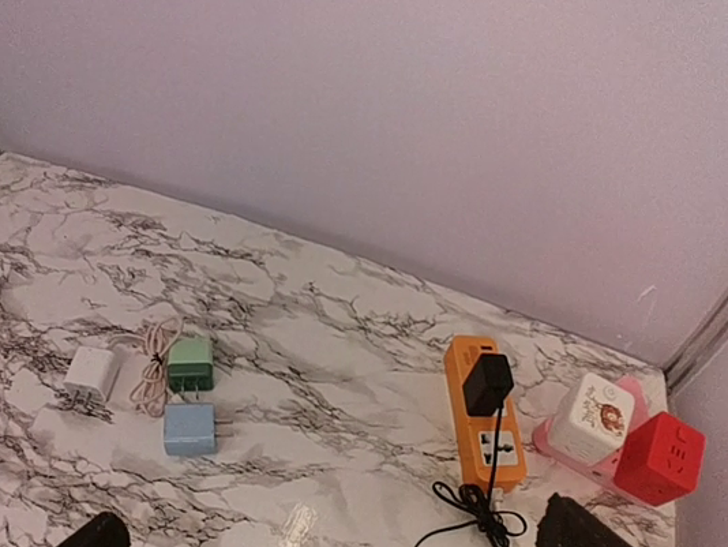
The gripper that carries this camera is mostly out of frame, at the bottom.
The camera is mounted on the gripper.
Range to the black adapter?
366 mm.

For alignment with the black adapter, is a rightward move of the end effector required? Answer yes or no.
Yes.

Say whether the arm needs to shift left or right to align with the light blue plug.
Left.

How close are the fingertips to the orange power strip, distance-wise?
324 mm.

